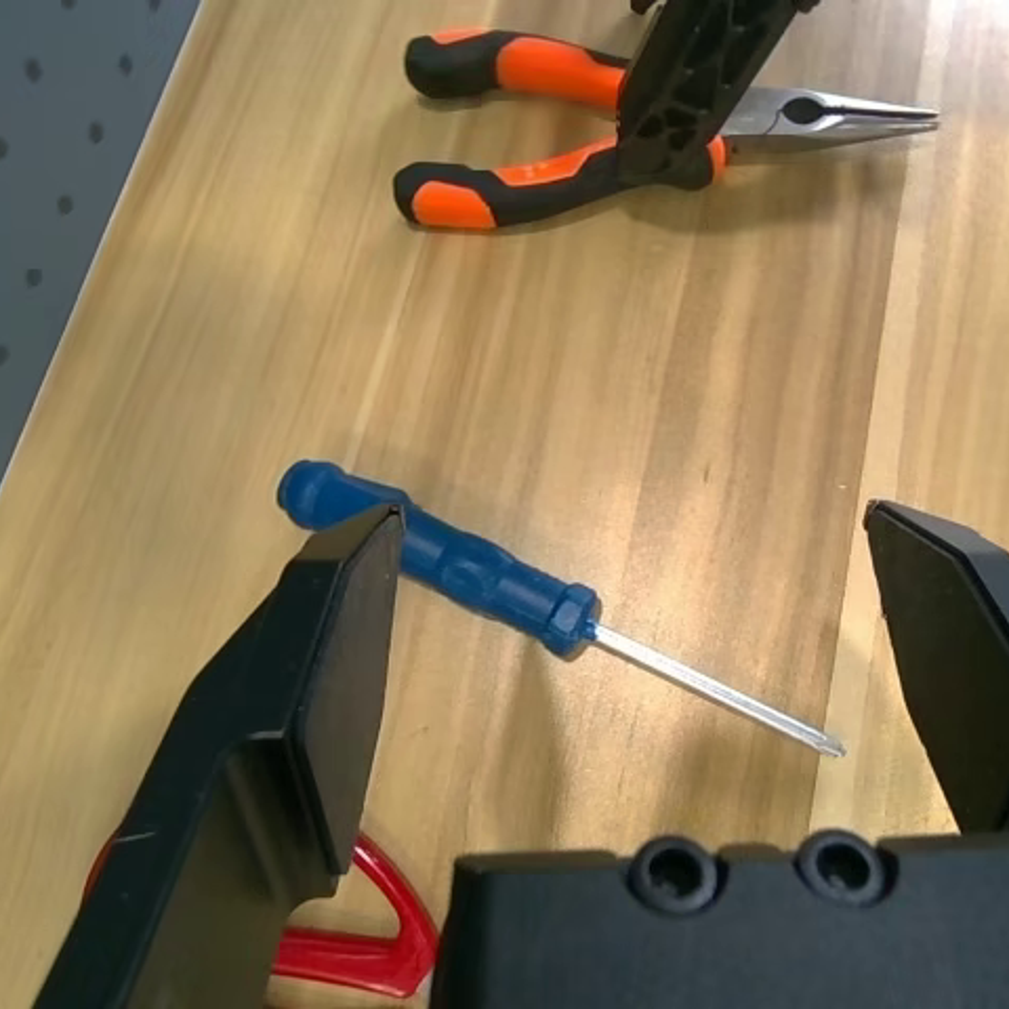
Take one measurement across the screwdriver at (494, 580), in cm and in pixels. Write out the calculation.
Physical size ≈ 15.8 cm
Edges: (284, 475), (842, 754)
Size in pixels = √((842 − 284)² + (754 − 475)²) = 624 px
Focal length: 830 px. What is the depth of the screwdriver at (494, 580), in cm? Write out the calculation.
Distance from the camera = focal length × physical size ÷ size in pixels = 830 × 15.8 ÷ 624 = 21.0 cm
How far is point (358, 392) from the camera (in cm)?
23.6
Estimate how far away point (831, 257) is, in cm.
24.2
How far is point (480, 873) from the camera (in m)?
0.062
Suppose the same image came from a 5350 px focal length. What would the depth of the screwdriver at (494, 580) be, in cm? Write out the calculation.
Distance from the camera = focal length × physical size ÷ size in pixels = 5350 × 15.8 ÷ 624 = 135.5 cm
